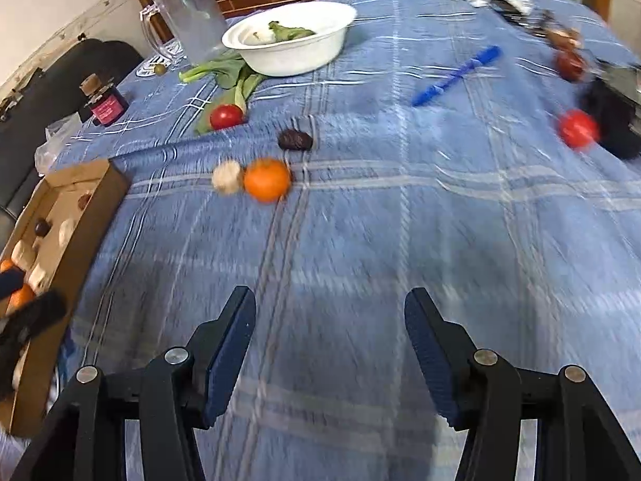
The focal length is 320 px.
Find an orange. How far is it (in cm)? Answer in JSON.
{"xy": [268, 179], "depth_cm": 21.8}
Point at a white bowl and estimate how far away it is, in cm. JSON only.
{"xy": [250, 37], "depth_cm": 34.5}
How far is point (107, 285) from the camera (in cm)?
22.6
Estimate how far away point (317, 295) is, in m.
0.180
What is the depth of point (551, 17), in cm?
30.7
